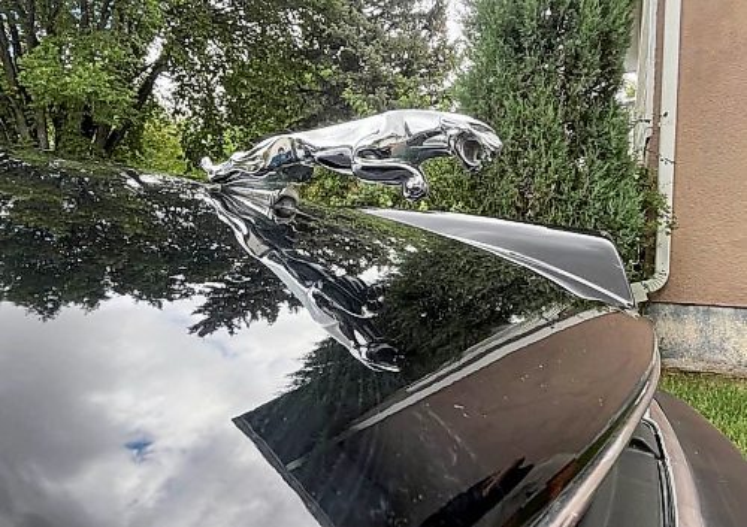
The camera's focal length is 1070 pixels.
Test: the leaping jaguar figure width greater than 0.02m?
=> yes
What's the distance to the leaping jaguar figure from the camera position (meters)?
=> 0.648m
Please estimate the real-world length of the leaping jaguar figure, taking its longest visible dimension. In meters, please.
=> 0.180m
